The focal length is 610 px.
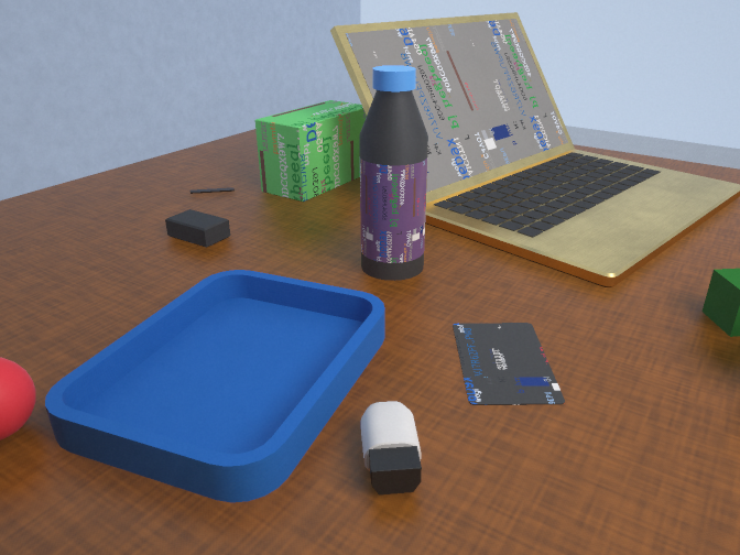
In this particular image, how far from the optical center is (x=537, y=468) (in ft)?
0.962

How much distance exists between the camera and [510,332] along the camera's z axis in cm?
40.2

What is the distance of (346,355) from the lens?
34.3cm

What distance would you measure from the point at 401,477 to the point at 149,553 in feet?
0.358

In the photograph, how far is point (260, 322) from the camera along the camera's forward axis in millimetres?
412

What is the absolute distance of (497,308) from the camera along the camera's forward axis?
43.1 centimetres

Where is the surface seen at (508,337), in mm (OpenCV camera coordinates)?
(90, 39, 396)

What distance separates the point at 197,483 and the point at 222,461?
20 millimetres

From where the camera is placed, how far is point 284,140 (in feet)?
2.000

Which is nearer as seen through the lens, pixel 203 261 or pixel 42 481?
pixel 42 481

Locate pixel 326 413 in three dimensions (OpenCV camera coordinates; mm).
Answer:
(-23, 72, 323)

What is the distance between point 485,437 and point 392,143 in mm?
211

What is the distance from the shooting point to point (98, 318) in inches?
16.70

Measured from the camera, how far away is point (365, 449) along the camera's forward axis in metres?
0.286

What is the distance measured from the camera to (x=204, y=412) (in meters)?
0.330

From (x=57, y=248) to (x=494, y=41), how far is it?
20.49 inches

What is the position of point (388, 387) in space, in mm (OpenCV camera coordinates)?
(11, 63, 352)

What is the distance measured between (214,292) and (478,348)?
0.186 m

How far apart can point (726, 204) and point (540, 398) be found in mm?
399
